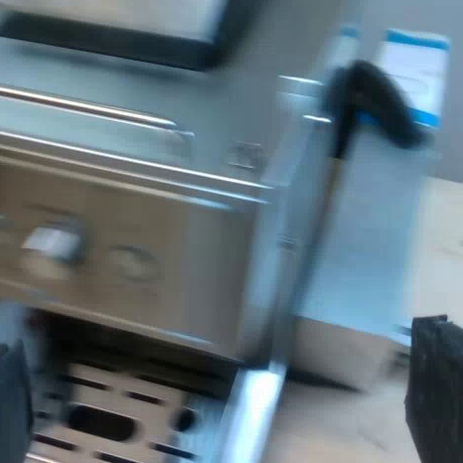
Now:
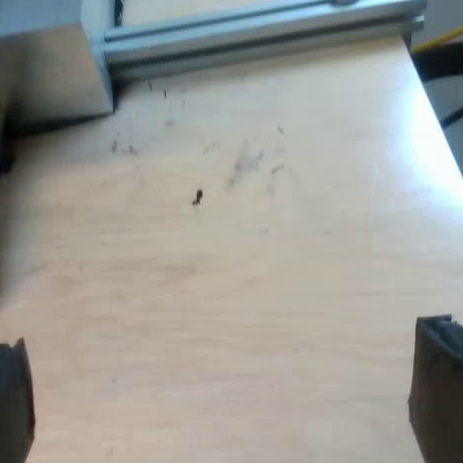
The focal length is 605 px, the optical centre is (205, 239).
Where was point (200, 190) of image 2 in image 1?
out of view
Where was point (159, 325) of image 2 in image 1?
out of view
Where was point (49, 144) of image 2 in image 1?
[306, 399]
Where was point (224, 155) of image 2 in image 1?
out of view
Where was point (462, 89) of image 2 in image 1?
out of view
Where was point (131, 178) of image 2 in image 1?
out of view
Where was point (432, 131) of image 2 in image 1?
out of view
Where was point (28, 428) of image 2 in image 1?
on the gripper
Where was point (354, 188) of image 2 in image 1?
out of view
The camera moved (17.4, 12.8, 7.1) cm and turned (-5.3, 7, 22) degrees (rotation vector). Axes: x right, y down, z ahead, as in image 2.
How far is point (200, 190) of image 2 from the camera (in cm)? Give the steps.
In image 1: out of view, so can't triangulate
Estimated depth ≈ 40.1 cm
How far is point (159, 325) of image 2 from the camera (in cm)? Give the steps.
In image 1: out of view, so can't triangulate
Estimated depth ≈ 34.2 cm
